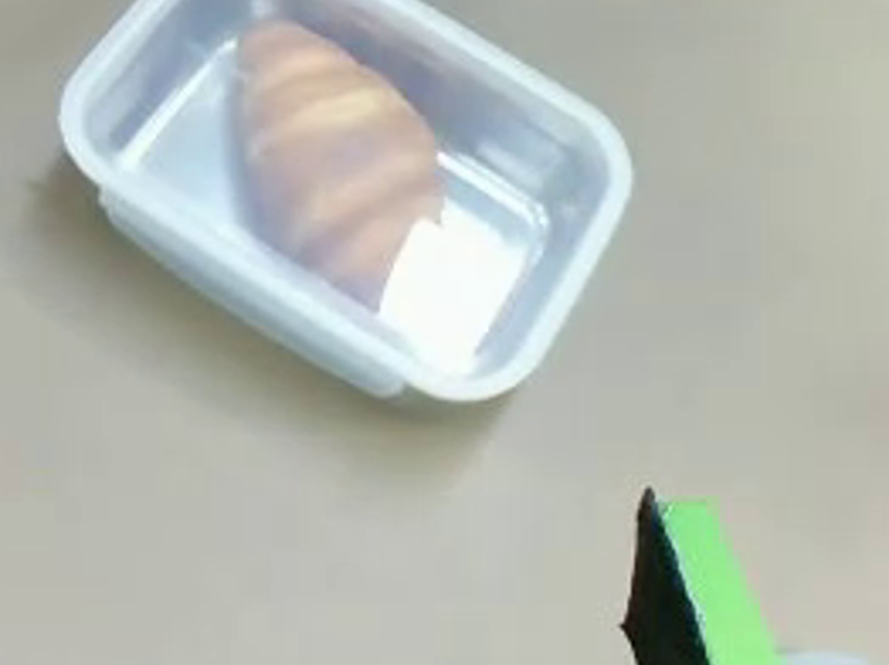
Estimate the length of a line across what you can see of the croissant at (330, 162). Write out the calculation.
Actual size ≈ 8.3 cm
Edges: (242, 99), (416, 224)
Size in the image = √((416 − 242)² + (224 − 99)²) = 214 px
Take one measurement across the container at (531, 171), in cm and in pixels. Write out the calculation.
Actual size ≈ 19.5 cm
Edges: (115, 27), (572, 307)
Size in the image = √((572 − 115)² + (307 − 27)²) = 536 px
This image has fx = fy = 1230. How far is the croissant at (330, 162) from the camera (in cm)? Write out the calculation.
Depth = focal length × actual size ÷ size in the image = 1230 × 8.3 ÷ 214 = 47.7 cm
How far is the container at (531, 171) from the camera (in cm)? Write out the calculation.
Depth = focal length × actual size ÷ size in the image = 1230 × 19.5 ÷ 536 = 44.7 cm
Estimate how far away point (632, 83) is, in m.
0.534
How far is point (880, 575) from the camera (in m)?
0.443
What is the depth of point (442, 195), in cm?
46.4
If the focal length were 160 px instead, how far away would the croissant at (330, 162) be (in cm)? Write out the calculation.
Depth = focal length × actual size ÷ size in the image = 160 × 8.3 ÷ 214 = 6.2 cm
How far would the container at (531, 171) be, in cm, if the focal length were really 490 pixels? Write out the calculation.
Depth = focal length × actual size ÷ size in the image = 490 × 19.5 ÷ 536 = 17.8 cm
